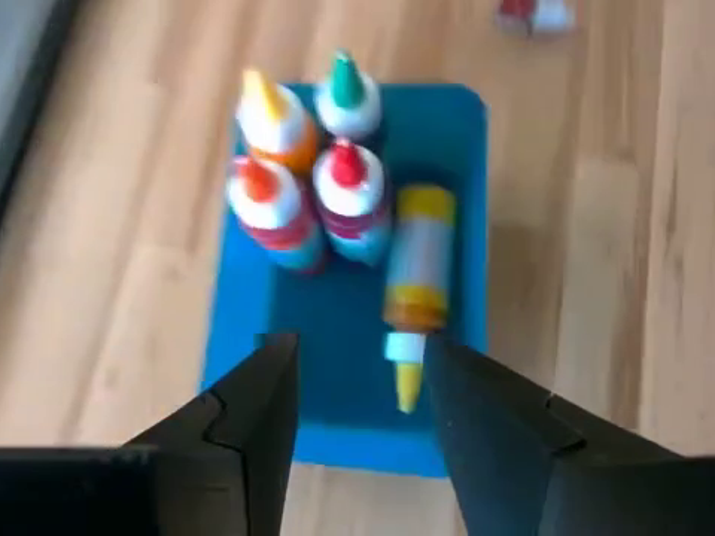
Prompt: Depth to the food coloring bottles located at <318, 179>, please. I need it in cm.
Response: 20.9

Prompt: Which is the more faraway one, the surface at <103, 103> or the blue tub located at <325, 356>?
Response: surface at <103, 103>

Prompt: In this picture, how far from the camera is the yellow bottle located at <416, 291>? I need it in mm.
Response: 245

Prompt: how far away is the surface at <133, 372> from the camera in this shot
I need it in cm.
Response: 28.5

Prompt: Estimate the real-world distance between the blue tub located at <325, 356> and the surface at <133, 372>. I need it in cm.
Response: 12.0

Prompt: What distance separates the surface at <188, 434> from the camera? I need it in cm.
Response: 6.0

